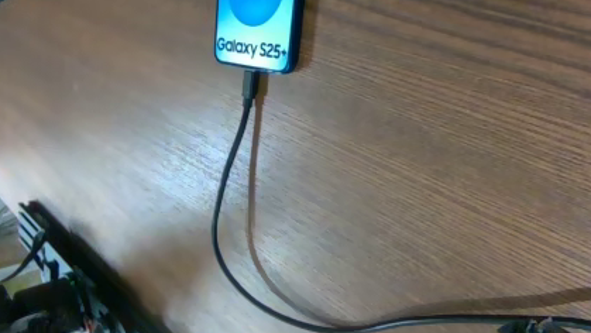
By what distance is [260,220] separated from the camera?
1.109ft

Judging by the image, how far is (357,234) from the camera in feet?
0.928

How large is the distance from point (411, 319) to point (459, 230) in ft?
0.208

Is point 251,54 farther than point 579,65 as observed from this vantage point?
Yes

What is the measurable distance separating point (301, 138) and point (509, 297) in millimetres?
151

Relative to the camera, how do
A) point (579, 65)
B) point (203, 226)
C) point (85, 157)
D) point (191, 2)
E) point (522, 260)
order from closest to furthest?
point (579, 65) → point (522, 260) → point (191, 2) → point (203, 226) → point (85, 157)

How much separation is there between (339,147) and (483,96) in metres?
0.090

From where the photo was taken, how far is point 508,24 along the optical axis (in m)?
0.212

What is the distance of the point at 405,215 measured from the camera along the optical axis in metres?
0.259

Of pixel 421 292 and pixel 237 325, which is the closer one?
pixel 421 292

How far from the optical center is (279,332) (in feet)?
1.117

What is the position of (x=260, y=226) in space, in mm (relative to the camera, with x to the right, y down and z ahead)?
(-26, 44, 339)

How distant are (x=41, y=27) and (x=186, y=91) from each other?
0.300 meters

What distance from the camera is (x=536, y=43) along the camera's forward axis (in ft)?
0.674

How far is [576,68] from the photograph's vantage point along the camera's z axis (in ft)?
0.646

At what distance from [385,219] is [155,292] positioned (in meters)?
0.282

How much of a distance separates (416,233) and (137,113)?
0.289 m

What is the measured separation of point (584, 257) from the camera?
0.670 feet

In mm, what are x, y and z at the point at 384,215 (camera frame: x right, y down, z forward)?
(52, 28, 268)

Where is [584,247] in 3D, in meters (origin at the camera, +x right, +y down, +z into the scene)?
(0.128, 0.036, 0.204)

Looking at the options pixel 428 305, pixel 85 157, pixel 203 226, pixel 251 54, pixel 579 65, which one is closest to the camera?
pixel 579 65

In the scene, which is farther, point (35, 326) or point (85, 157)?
point (85, 157)

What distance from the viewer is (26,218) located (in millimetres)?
607
